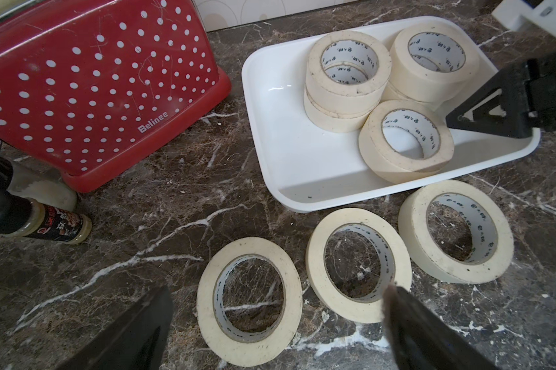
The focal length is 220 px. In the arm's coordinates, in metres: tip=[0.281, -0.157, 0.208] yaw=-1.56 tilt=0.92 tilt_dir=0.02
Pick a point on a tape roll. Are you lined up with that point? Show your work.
Tape roll: at (247, 350)
Where the gripper would land if lowered vertically: (280, 289)
Gap right in the image ≈ -0.035 m
Gap up in the image ≈ -0.051 m
Image right, in the arm's axes = (cos(yaw), sin(yaw)) = (cos(-1.56), sin(-1.56)) = (0.011, -1.000)
Image up, in the arm's axes = (-sin(yaw), cos(yaw)) = (1.000, 0.011)
Move = gap right × image right + gap up × image up = -0.035 × (0.011, -1.000) + (-0.051) × (1.000, 0.011) = (-0.051, 0.034) m
New position = tip + move = (0.281, -0.157) + (-0.051, 0.034) = (0.230, -0.123) m
Length of the move = √((-0.051)² + 0.034²) = 0.061 m
Lined up (within 0.02 m)? 0.061 ≥ 0.02, so no
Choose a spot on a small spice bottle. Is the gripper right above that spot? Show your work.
Small spice bottle: at (22, 212)
Where the gripper would land if lowered vertically: (280, 289)
Gap right in the image ≈ -0.268 m
Gap up in the image ≈ 0.070 m
Image right, in the arm's axes = (cos(yaw), sin(yaw)) = (cos(-1.56), sin(-1.56)) = (0.011, -1.000)
Image up, in the arm's axes = (-sin(yaw), cos(yaw)) = (1.000, 0.011)
Move = gap right × image right + gap up × image up = -0.268 × (0.011, -1.000) + 0.070 × (1.000, 0.011) = (0.067, 0.269) m
New position = tip + move = (0.281, -0.157) + (0.067, 0.269) = (0.348, 0.112) m
Length of the move = √(0.067² + 0.269²) = 0.277 m
Lined up (within 0.02 m)? 0.277 ≥ 0.02, so no
